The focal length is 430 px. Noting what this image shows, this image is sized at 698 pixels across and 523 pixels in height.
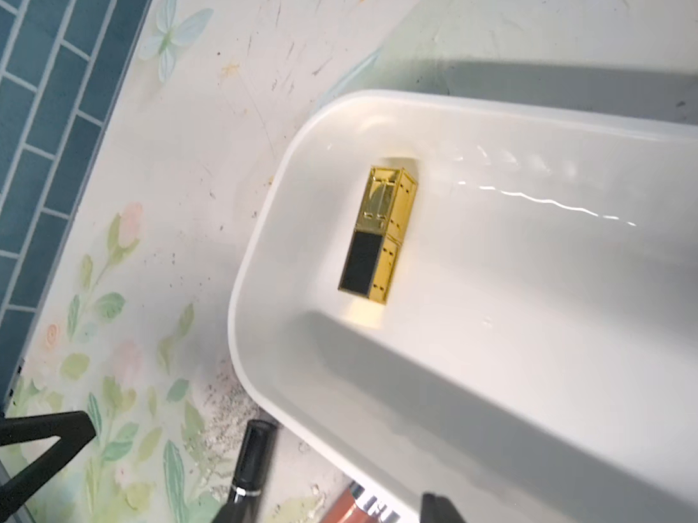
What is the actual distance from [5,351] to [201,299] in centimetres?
38.6

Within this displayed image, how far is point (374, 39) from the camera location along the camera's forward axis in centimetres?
32.1

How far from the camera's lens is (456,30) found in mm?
289

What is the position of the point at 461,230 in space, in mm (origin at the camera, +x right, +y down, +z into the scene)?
(65, -16, 255)

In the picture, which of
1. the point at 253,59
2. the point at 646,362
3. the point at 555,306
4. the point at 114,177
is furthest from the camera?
the point at 114,177

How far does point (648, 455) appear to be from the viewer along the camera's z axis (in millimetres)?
194

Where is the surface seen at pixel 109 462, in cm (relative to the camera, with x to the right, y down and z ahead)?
(-21.6, 17.0, 37.0)

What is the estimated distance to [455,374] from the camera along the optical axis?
0.24 meters

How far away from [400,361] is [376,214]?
83 mm

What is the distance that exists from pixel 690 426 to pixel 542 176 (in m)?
0.12

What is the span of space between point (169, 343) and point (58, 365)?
18.1cm

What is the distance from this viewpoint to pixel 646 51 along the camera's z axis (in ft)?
0.76

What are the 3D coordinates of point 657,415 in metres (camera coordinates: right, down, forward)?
(0.134, 0.063, 0.196)

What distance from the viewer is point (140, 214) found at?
42.3cm

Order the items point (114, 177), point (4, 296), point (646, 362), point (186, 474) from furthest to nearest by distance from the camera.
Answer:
1. point (4, 296)
2. point (114, 177)
3. point (186, 474)
4. point (646, 362)

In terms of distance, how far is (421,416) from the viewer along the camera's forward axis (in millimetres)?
245

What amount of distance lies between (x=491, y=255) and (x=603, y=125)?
8.7 centimetres

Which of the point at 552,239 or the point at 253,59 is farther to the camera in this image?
the point at 253,59

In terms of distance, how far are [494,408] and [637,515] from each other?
0.224 feet

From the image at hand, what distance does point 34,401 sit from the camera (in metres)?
0.45

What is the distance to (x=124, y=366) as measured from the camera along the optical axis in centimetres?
38.8

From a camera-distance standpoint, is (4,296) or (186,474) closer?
(186,474)

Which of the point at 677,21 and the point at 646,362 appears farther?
the point at 677,21
